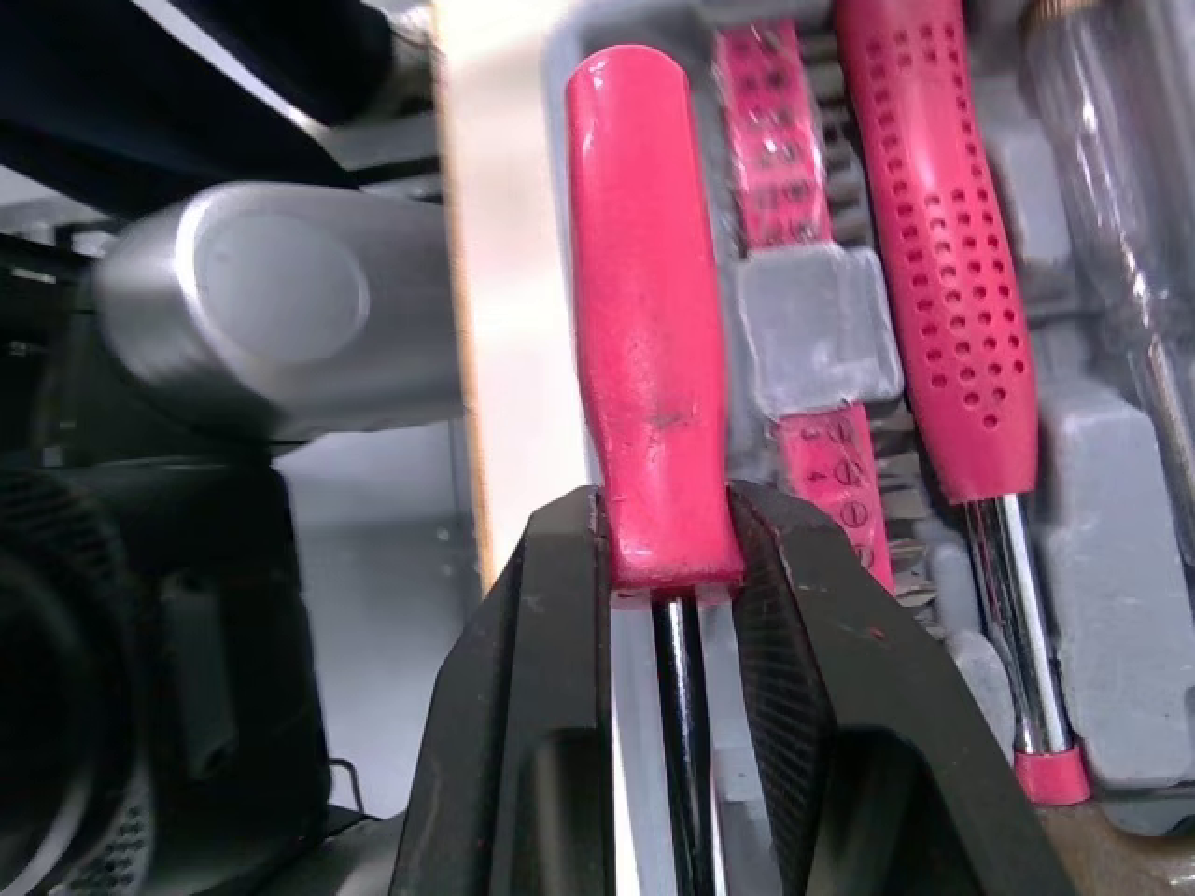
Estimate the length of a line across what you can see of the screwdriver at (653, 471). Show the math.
Physical size: about 1.5 cm
Opposite edges: (603, 475), (726, 466)
Size in the image = sqrt((726 - 603)^2 + (475 - 466)^2) = 123 px
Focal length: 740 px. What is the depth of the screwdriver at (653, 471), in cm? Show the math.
Distance = focal length * physical size / size in the image = 740 * 1.5 / 123 = 9.0 cm
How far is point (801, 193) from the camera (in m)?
0.140
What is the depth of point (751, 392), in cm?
13.7
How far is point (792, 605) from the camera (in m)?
0.070
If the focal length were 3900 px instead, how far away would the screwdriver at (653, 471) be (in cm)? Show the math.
Distance = focal length * physical size / size in the image = 3900 * 1.5 / 123 = 47.6 cm
